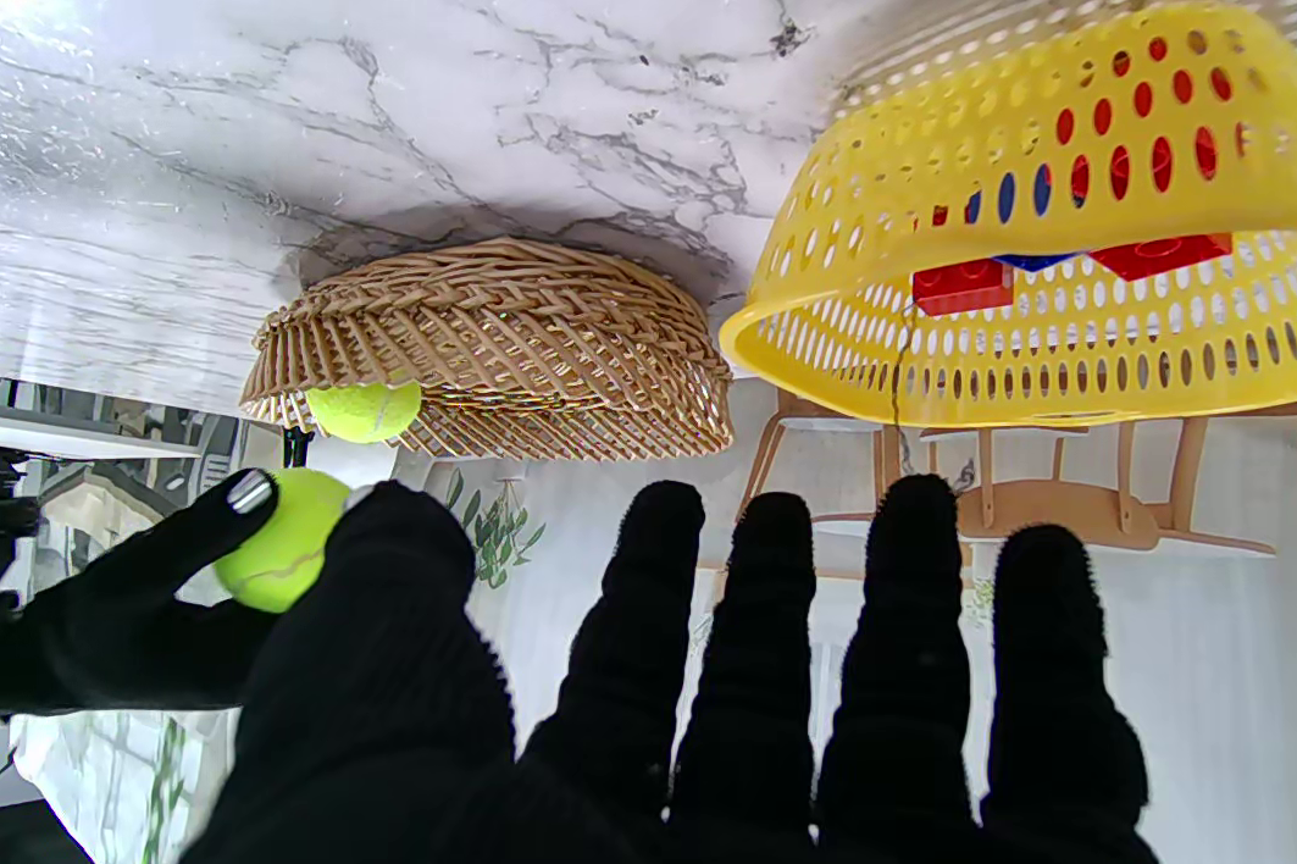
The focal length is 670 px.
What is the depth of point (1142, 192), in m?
0.12
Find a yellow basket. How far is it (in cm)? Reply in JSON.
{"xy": [1246, 331], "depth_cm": 22.4}
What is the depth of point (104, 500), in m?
2.09
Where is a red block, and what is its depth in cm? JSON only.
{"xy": [969, 284], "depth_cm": 23.4}
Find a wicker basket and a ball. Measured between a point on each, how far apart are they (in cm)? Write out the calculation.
Wicker basket: at (547, 339), depth ≈ 27.2 cm
Ball: at (270, 569), depth ≈ 27.3 cm
Offset in the image plane ≈ 14.8 cm
Depth offset = 27.3 - 27.2 = 0.1 cm
Total distance = √(offset in the image plane² + depth offset²) = √(14.8² + 0.1²) = 14.8 cm
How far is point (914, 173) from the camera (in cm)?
15.6
